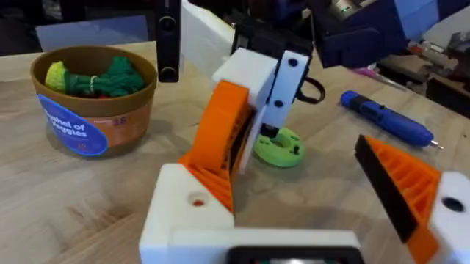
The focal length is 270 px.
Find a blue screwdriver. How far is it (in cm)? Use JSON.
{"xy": [412, 132], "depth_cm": 56.3}
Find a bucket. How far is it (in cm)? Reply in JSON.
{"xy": [100, 125], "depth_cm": 30.6}
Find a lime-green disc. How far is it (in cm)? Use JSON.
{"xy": [280, 150], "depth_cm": 42.1}
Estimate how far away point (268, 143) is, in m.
0.43
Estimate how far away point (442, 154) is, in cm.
58.6
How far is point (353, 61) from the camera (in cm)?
28.3
